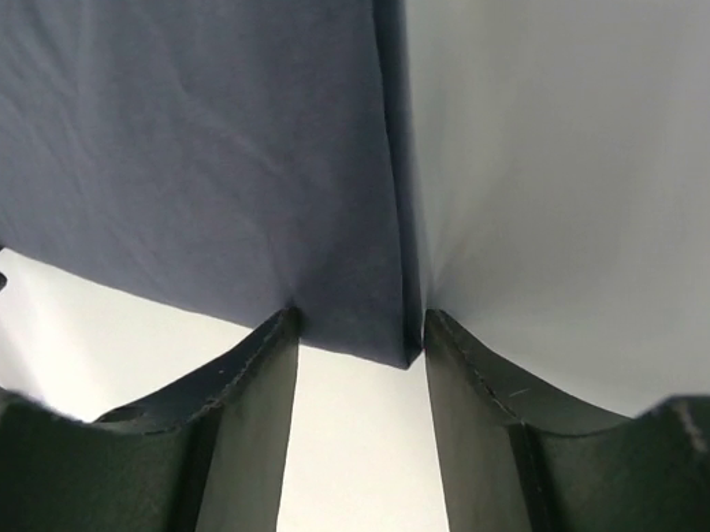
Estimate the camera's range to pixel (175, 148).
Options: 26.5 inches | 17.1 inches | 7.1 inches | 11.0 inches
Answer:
7.1 inches
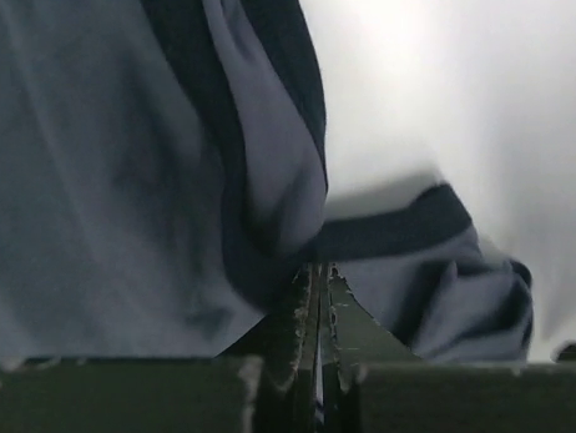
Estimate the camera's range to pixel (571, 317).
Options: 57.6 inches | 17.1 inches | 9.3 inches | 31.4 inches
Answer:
9.3 inches
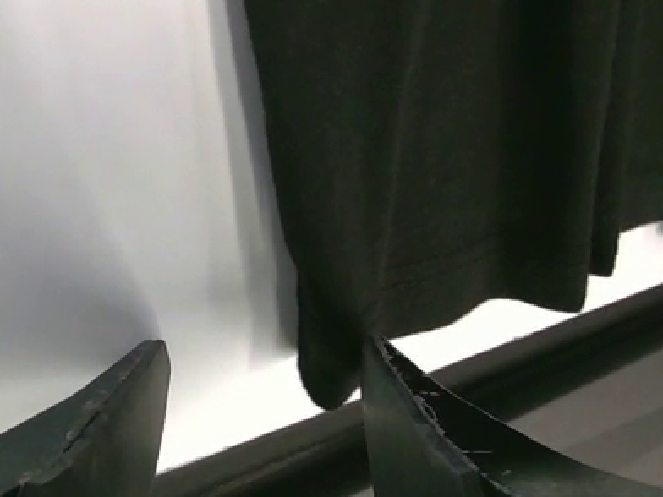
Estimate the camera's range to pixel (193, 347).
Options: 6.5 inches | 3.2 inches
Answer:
6.5 inches
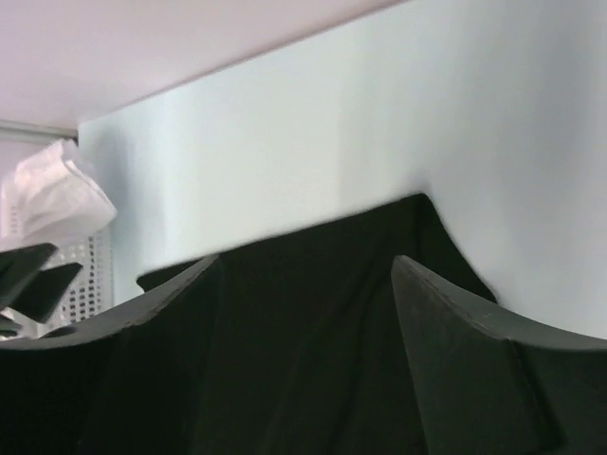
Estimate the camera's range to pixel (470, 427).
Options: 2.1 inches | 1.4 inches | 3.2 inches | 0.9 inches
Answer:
3.2 inches
